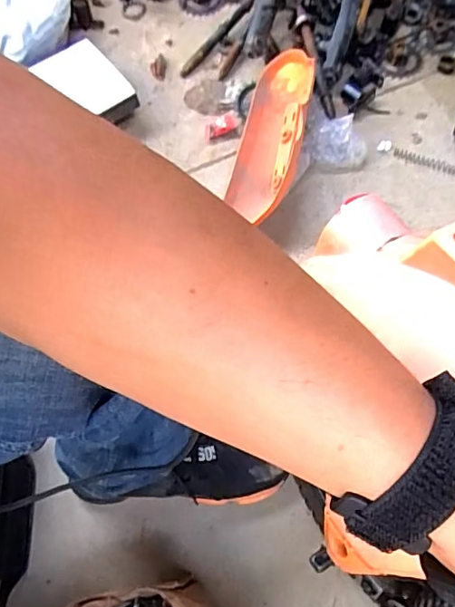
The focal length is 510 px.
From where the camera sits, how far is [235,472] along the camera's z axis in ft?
1.858

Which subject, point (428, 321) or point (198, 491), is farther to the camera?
point (198, 491)

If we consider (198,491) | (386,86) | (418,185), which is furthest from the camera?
(386,86)

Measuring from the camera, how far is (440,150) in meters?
0.831

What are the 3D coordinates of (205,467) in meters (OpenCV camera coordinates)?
(-0.025, 0.190, 0.568)

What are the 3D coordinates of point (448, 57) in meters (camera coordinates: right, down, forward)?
(0.379, -0.407, 0.925)

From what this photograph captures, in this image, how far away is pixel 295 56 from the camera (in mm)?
855

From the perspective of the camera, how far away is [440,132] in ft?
2.777

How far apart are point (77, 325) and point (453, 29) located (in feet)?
3.357

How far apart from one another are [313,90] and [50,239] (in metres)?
0.799

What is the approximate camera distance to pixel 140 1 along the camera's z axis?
3.515 ft

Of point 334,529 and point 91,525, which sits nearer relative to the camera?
point 334,529

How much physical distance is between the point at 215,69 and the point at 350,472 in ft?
3.020

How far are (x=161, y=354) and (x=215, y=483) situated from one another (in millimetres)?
448

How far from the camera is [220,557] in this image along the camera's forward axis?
0.583 metres

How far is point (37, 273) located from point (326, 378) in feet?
0.299

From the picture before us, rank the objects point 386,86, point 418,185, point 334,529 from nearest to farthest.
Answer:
1. point 334,529
2. point 418,185
3. point 386,86

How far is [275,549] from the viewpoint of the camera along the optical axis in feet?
1.925

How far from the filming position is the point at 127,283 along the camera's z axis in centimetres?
15.2

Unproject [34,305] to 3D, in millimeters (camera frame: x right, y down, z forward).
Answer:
(-58, 2, 165)

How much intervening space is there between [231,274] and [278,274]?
0.70 inches

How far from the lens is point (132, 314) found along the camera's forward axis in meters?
0.155

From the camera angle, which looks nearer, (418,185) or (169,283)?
(169,283)
